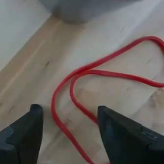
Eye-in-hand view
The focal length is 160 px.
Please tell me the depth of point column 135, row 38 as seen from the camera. It's about 107 mm away.
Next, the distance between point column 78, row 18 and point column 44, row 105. The distance is about 57 mm.
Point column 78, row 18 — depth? 95 mm.
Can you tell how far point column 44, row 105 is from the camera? Estimated at 99 mm.
